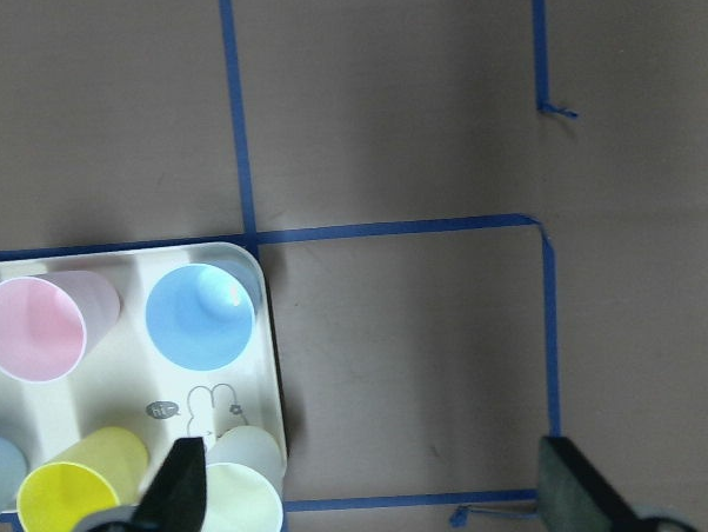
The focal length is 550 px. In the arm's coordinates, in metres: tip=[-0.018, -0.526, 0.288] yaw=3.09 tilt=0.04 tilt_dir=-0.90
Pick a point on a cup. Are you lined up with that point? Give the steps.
Cup: at (42, 320)
Where the gripper would land: (362, 292)
Offset right in the picture ≈ -0.253 m
Offset up in the picture ≈ -0.015 m
Picture right, in the arm's axes = (cos(yaw), sin(yaw)) = (cos(3.09), sin(3.09)) = (-0.999, 0.052)
Picture up, in the arm's axes = (-sin(yaw), cos(yaw)) = (-0.052, -0.999)
Move = offset right × picture right + offset up × picture up = -0.253 × (-0.999, 0.052) + (-0.015) × (-0.052, -0.999) = (0.254, 0.002) m
Goal = tip + move = (-0.018, -0.526) + (0.254, 0.002) = (0.236, -0.524) m
Distance to move = √(0.254² + 0.002²) = 0.254 m
Lined up (within 0.02 m)? 0.254 ≥ 0.02, so no
